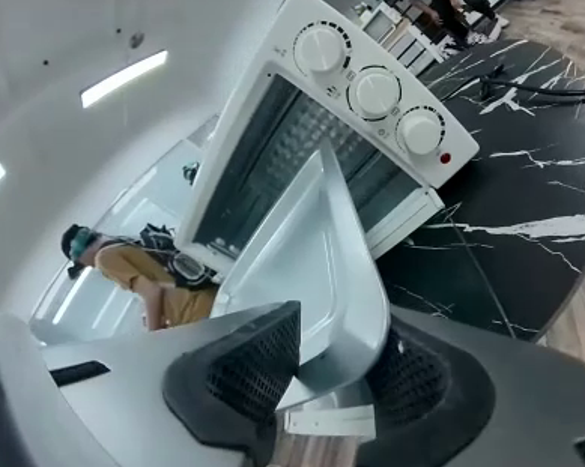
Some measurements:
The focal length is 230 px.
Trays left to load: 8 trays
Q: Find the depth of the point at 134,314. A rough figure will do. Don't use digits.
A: Two thousand five hundred forty-three millimetres
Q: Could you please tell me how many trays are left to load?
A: 8 trays
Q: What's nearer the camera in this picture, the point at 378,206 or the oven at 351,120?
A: The oven at 351,120
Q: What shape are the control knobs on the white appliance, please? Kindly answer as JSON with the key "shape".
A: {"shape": "round"}
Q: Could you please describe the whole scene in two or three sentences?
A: A gripper with black, textured fingers is holding a pale, shallow tray in front of a white toaster oven. The oven sits on a black tabletop with white marble-like veins. A person in a mustard-coloured top can be seen to the left, and there are bright lights overhead.
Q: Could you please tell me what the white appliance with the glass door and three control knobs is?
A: It is a toaster oven.
